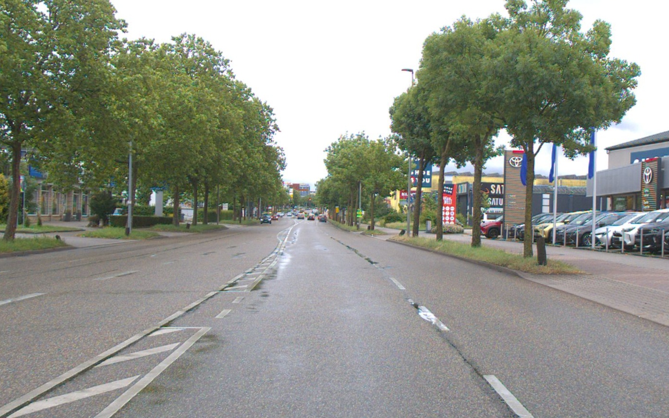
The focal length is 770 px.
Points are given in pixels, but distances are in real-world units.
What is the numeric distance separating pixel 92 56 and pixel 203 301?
2162 cm

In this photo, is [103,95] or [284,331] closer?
[284,331]

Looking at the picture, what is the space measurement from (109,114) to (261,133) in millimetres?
46972

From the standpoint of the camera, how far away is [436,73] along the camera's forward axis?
21964 mm

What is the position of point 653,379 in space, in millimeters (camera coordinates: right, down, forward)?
(3006, 1534, 7166)

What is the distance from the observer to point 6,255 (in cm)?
2880

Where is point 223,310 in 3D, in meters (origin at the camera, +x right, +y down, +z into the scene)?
(-1.73, 1.51, 12.16)

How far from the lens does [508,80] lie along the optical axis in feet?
63.8

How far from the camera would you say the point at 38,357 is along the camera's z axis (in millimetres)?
8316

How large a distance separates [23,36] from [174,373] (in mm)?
26606

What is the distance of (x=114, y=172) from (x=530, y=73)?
4157cm

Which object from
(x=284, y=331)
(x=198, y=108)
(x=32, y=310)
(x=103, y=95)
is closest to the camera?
(x=284, y=331)

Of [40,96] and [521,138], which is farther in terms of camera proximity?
[40,96]

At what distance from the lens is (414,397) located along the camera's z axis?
21.3ft

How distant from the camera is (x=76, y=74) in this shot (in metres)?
33.0

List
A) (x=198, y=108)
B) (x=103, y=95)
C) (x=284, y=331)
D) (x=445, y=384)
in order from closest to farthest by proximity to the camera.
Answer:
(x=445, y=384), (x=284, y=331), (x=103, y=95), (x=198, y=108)

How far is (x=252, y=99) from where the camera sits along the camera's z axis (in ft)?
251

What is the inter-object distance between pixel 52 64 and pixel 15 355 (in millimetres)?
25944

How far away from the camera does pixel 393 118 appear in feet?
150

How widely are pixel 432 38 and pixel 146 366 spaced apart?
50.0 ft

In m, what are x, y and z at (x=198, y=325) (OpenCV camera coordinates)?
(-1.85, 1.50, 10.54)

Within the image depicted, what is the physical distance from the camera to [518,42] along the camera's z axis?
62.8 feet

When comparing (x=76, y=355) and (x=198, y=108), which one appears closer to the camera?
(x=76, y=355)
